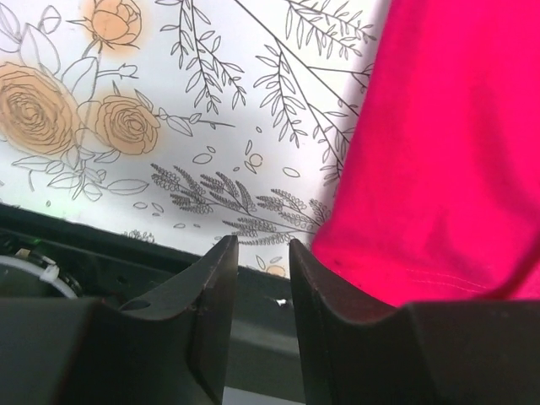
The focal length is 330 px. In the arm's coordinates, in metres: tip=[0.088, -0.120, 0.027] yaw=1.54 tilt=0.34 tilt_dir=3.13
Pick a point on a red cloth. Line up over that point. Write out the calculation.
Red cloth: pixel (435, 218)
Spot straight below the gripper: (261, 225)
Offset right in the picture ≈ 0.075 m
Offset up in the picture ≈ 0.015 m
Picture right, in the arm's axes = (cos(yaw), sin(yaw)) = (cos(1.54), sin(1.54)) = (0.031, 1.000)
Picture up, in the arm's axes = (-sin(yaw), cos(yaw)) = (-1.000, 0.031)
Move = offset right * picture right + offset up * picture up = 0.075 * (0.031, 1.000) + 0.015 * (-1.000, 0.031) = (-0.013, 0.075) m
New position = tip + move = (0.088, -0.120) + (-0.013, 0.075) = (0.075, -0.045) m
Distance to move = sqrt((-0.013)^2 + 0.075^2) = 0.076 m
Already lined up (within 0.02 m)? 0.076 >= 0.02, so no
